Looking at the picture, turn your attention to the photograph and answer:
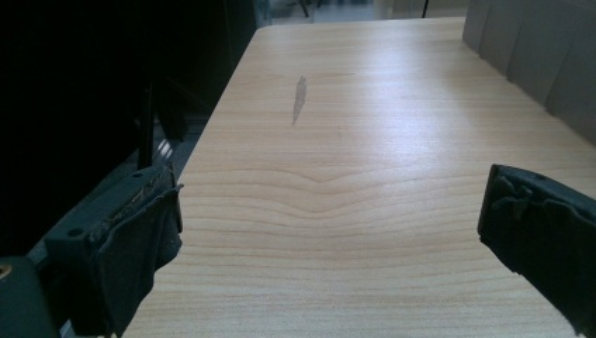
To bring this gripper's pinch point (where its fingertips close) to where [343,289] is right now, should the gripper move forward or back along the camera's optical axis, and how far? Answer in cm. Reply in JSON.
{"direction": "forward", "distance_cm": 2.4}

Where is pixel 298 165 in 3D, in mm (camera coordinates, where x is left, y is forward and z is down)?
(0, 206, -3)

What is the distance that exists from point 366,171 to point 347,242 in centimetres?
5.9

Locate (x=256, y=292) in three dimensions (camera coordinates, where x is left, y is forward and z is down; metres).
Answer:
(0.019, 0.137, 0.055)

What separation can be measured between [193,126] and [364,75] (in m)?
1.225

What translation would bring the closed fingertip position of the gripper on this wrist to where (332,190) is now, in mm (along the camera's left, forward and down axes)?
(-11, 73, 11)

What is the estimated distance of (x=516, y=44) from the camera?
0.873 feet

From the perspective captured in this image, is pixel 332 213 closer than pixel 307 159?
Yes

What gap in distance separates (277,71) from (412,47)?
17.2 centimetres

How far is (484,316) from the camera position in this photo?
0.124 m

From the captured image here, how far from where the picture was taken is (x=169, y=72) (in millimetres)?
1244

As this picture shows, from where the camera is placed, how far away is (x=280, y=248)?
0.155 m

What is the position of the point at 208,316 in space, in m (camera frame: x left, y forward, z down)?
(0.038, 0.130, 0.063)

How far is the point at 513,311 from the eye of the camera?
124 millimetres

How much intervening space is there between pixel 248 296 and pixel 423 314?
0.246ft

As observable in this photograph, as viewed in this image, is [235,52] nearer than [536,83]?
No

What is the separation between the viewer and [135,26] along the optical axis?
105.5cm

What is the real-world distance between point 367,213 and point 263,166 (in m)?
0.077

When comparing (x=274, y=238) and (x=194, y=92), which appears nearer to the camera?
(x=274, y=238)

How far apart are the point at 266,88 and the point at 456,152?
0.182 meters

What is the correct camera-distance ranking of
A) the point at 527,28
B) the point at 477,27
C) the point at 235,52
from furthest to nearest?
the point at 235,52 > the point at 477,27 > the point at 527,28

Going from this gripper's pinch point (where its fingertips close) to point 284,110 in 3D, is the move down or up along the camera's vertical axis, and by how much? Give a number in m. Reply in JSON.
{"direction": "up", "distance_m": 0.053}

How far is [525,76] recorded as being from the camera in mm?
261

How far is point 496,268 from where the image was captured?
0.140m

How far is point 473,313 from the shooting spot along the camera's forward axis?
4.91 inches

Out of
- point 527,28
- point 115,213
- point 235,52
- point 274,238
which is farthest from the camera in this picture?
point 235,52

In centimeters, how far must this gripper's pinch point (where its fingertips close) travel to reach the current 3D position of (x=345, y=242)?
5.8
